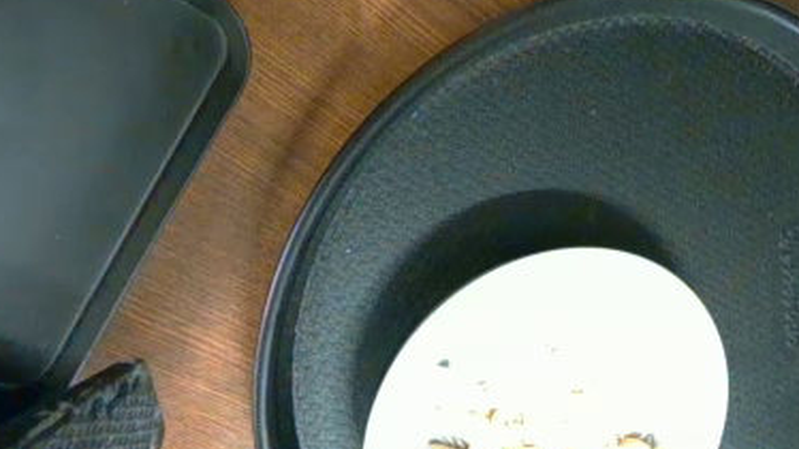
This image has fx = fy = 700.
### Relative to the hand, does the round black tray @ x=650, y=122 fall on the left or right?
Right

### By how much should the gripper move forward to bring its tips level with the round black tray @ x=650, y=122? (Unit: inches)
About 9.4 in

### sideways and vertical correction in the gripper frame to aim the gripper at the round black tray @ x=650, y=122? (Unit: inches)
Right 2.8 in; down 2.5 in

